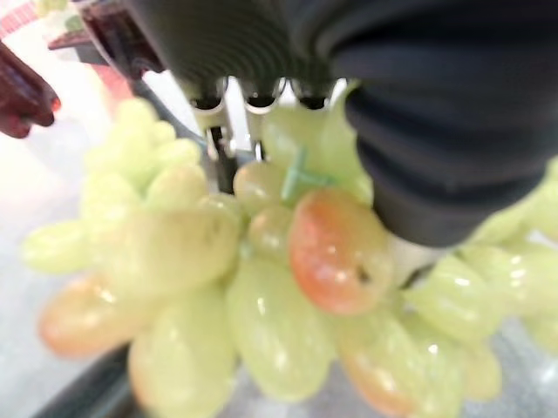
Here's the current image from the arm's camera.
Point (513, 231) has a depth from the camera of 10 centimeters.
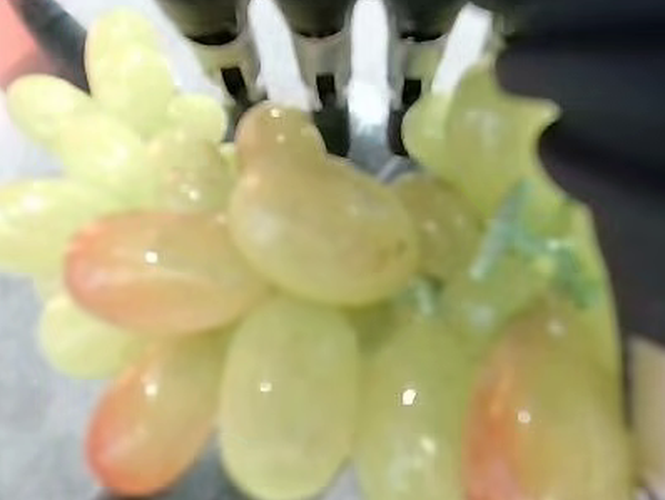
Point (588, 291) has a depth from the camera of 10 centimeters.
